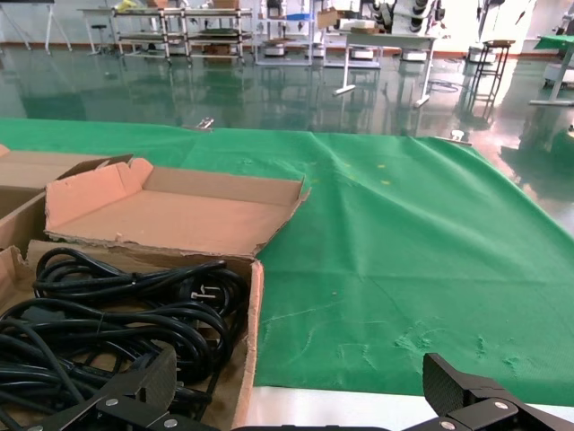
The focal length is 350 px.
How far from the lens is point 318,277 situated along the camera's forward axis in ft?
1.162

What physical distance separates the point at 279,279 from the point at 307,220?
0.111 m

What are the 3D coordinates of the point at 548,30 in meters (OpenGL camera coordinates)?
(3.052, 2.196, -4.086)

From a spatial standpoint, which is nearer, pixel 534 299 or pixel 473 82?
pixel 534 299

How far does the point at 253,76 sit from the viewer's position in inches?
153.34

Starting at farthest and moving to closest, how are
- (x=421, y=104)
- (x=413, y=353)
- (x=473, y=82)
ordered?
(x=473, y=82) > (x=421, y=104) > (x=413, y=353)

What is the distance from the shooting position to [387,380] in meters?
0.258

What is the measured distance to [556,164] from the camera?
214.8cm

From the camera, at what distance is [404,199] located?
0.483 meters

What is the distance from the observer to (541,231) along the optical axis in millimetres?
419

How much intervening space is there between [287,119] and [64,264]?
2.699m

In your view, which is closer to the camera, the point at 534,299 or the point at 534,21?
the point at 534,299

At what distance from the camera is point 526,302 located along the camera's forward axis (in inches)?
12.76

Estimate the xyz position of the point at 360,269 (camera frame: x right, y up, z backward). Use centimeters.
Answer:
(7.4, -5.4, -36.3)

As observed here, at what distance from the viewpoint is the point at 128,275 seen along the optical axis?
30.7 centimetres

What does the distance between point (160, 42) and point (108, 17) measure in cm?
82.3

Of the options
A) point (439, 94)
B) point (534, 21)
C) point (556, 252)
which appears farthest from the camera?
point (534, 21)

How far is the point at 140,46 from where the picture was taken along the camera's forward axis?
190.44 inches

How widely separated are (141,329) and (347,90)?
353.8 centimetres

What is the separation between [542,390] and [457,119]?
9.742 ft

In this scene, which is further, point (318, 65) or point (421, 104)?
point (318, 65)

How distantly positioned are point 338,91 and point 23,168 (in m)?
3.214

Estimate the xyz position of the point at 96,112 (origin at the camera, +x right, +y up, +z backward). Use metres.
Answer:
(-1.663, 0.902, -3.013)
